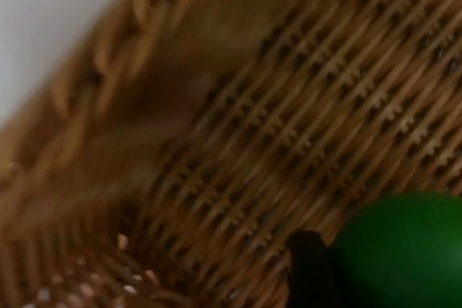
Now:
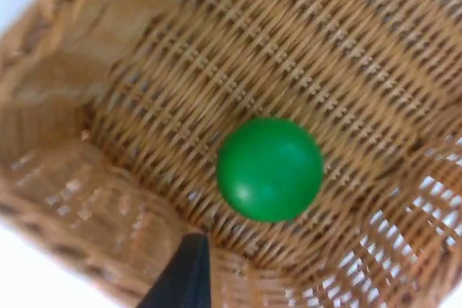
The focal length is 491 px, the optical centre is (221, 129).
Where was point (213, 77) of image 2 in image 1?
[306, 157]
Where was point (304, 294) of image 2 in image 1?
out of view
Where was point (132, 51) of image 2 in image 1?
[189, 126]
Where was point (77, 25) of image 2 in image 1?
[107, 115]
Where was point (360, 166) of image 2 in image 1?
out of view
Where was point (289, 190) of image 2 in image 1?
out of view
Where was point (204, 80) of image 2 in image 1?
[292, 161]
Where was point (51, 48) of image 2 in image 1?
[64, 157]
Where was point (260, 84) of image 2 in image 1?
[374, 166]
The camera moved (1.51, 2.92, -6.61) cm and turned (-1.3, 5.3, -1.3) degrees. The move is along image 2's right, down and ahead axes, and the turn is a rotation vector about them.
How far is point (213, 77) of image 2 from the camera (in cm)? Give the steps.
Match in image 1: (306, 157)
Lens distortion: small
Corrected for the turn = (306, 157) rotated by (1.3, -5.3, 1.3) degrees = (259, 147)
Parallax in y = 147 - 77 = 70 px
Pixels from centre = 147 - 129 = 18 px
Depth = (focal length * move down - pixels from centre * move ahead) / parallax = (491 * 2.92 - 18 * (-6.61)) / 70 = (1433.72 - (-118.98)) / 70 = 1552.7 / 70 = 22.2 cm
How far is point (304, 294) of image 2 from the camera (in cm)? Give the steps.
Match in image 1: out of view, so can't triangulate
Depth: about 23.7 cm
